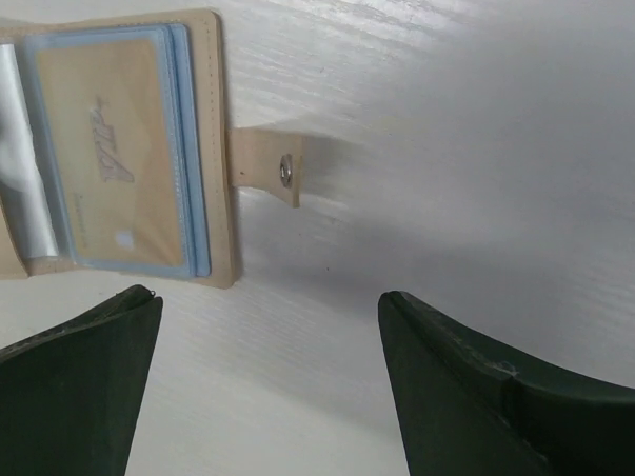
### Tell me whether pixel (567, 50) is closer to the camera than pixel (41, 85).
Yep

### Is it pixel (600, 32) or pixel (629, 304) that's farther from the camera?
pixel (629, 304)

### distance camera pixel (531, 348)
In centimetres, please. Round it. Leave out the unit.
17

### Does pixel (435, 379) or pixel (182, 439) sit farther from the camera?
pixel (182, 439)

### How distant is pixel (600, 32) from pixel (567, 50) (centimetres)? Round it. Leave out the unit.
1

